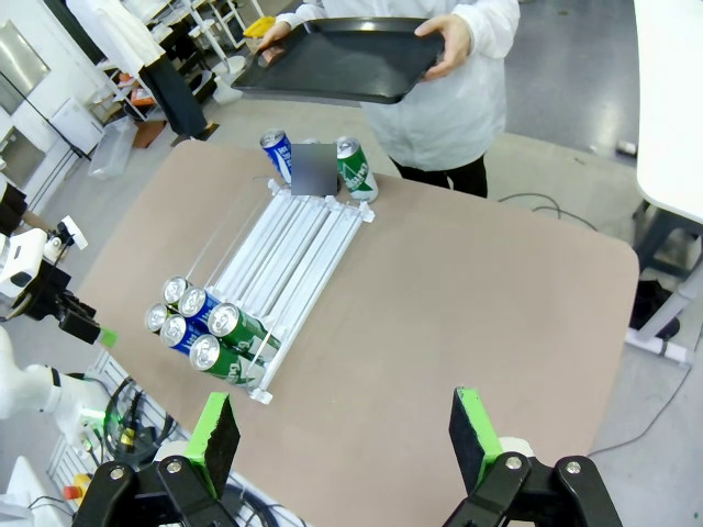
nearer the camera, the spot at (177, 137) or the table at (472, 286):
table at (472, 286)
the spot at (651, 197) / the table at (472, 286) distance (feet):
1.3
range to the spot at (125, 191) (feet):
9.0
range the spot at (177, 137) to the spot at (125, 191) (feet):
1.9
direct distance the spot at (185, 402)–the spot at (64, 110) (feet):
12.6
